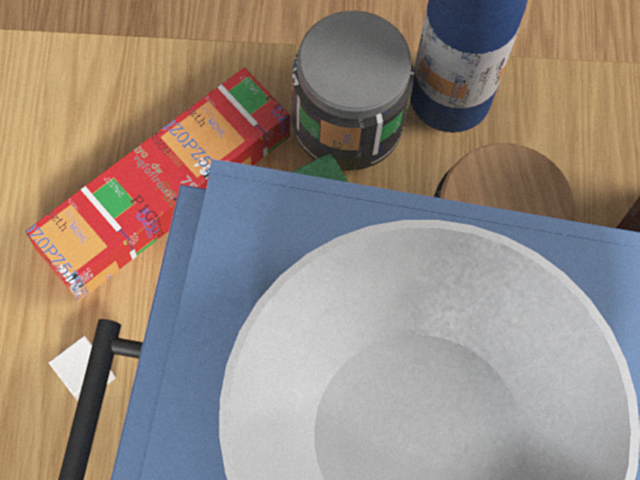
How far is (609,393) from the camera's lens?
1.339 feet

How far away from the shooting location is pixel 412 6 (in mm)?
1715

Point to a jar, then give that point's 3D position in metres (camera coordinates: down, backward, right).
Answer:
[351, 89], at (-0.096, -0.756, 0.020)

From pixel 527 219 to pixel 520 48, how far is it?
4.189ft

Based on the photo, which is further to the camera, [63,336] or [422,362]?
[63,336]

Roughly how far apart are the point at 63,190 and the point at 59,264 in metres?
0.077

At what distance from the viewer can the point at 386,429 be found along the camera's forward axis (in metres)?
0.431

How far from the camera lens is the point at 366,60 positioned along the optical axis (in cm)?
76.4

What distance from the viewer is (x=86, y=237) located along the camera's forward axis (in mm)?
779

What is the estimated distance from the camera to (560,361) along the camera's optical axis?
16.71 inches

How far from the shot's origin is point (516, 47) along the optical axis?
5.566ft

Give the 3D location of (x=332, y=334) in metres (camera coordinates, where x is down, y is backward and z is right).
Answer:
(0.034, -0.434, 0.005)

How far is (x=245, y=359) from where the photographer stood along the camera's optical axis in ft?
1.330

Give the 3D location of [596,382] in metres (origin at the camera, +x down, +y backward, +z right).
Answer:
(0.049, -0.413, 0.096)

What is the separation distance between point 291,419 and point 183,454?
4.2 centimetres

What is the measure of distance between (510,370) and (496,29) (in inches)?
13.25

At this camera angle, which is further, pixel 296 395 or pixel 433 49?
pixel 433 49

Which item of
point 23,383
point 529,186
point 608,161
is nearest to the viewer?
point 529,186
